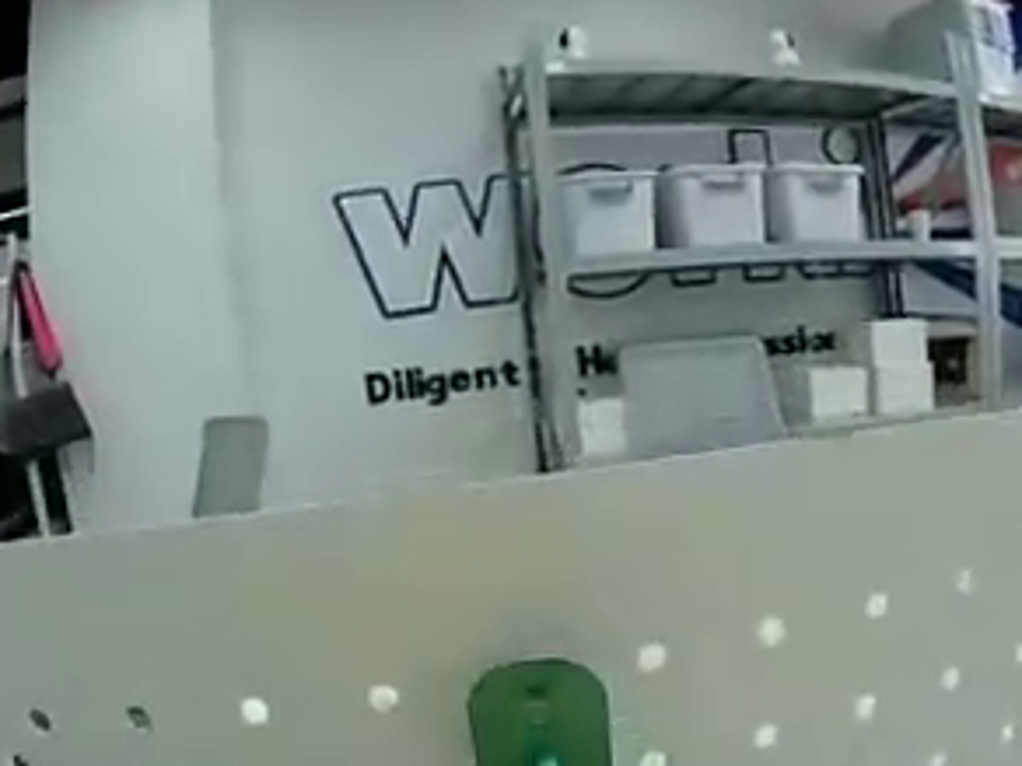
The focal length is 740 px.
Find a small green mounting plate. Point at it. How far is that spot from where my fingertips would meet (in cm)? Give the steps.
Where the fingertips would meet: at (521, 743), depth ≈ 12.4 cm
Small green mounting plate: at (537, 711), depth ≈ 12.6 cm
Ahead = object depth - fingertip depth = 12.6 - 12.4 = 0.2 cm
Right of the fingertips ≈ 0.3 cm
Down from the fingertips ≈ -0.5 cm
Straight-line distance = sqrt(ahead^2 + right^2 + down^2) = sqrt(0.2^2 + 0.3^2 + (-0.5)^2) = 0.6 cm
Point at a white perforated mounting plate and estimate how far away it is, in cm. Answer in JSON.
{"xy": [995, 676], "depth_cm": 15.7}
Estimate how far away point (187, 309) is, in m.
2.10
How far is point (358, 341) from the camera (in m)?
2.46
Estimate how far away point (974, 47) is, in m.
2.04
